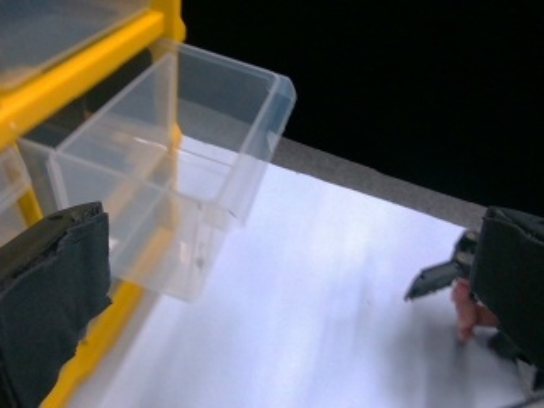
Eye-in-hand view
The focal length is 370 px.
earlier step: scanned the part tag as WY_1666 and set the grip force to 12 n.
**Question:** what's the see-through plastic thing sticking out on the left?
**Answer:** an open drawer

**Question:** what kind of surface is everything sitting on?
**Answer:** it's a smooth white tabletop with a dark background behind it.

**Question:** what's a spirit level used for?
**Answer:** it's used to check whether a surface is perfectly horizontal or vertical.

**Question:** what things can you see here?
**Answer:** there's a yellow-framed organiser with clear drawers, a small dark and pinkish object on the right, and two dark gripper fingers at the edges.

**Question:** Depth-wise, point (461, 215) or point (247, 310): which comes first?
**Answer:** Point (247, 310).

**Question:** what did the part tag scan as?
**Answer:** the part tag scanned as WY_1666.

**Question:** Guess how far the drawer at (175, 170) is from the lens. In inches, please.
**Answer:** 10.8 inches.

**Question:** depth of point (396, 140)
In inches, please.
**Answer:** 49.3 inches.

